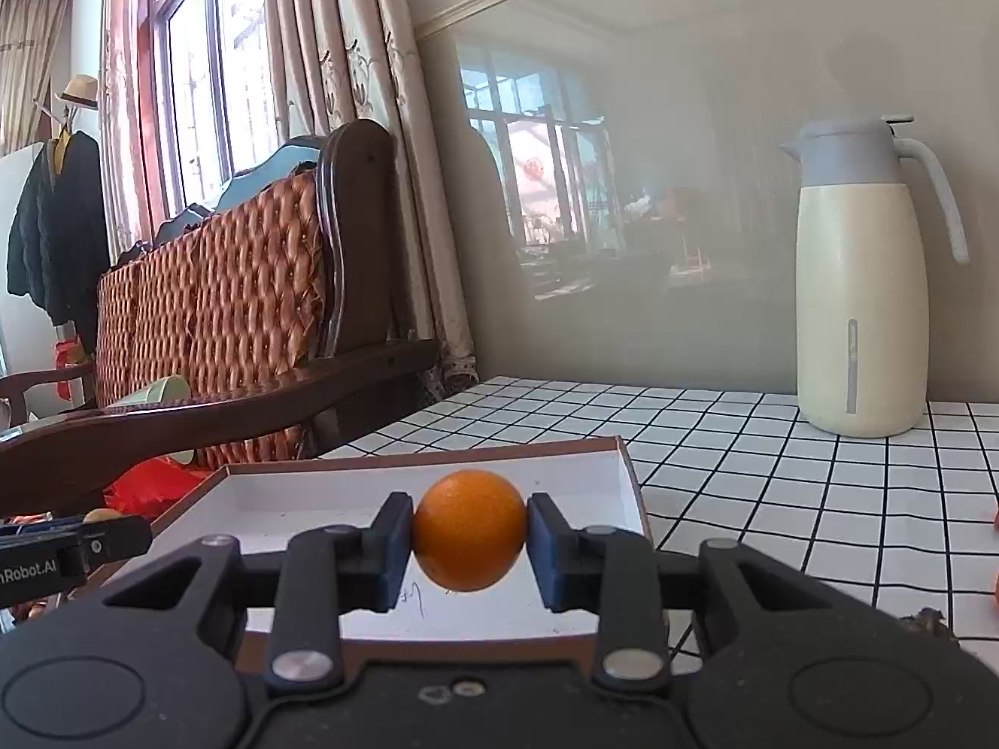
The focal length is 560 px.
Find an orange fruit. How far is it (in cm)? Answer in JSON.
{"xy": [469, 522], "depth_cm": 12.1}
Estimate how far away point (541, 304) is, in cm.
75.7
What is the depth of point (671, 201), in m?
0.597
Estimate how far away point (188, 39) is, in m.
1.605
